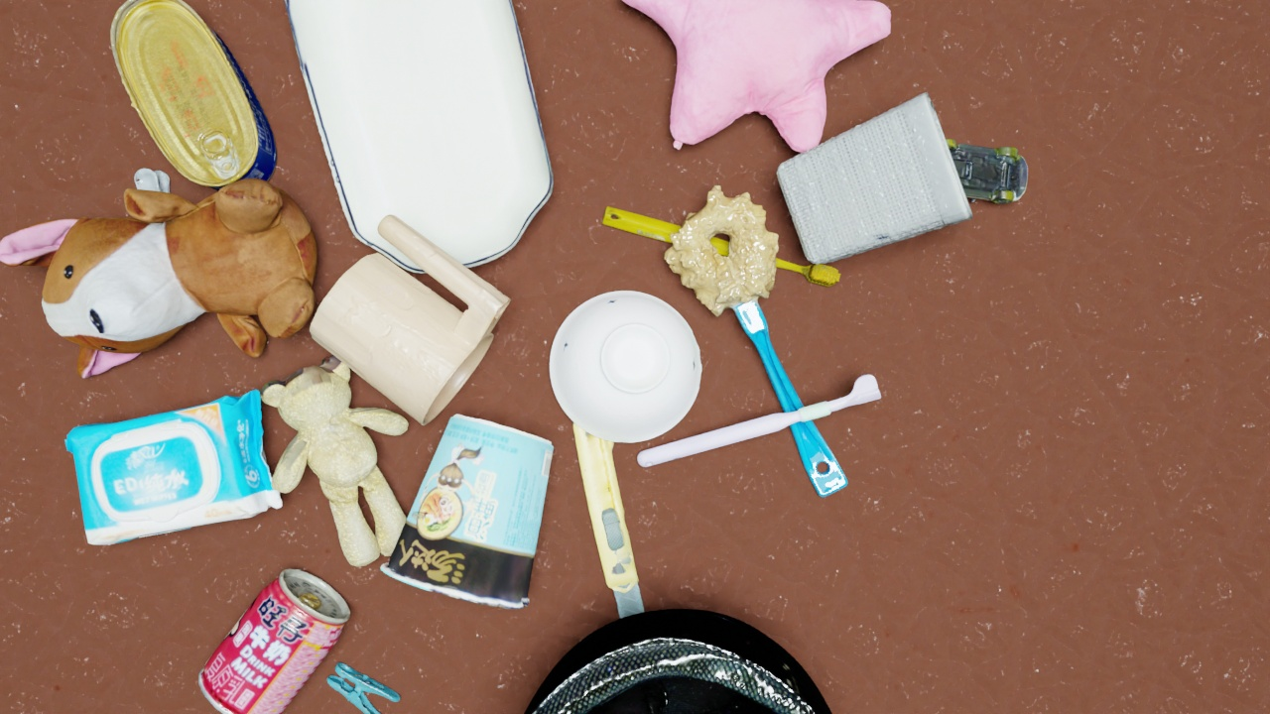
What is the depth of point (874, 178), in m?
0.618
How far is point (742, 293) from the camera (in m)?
0.670
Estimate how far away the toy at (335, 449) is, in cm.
67.3
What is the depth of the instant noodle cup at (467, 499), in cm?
65.8
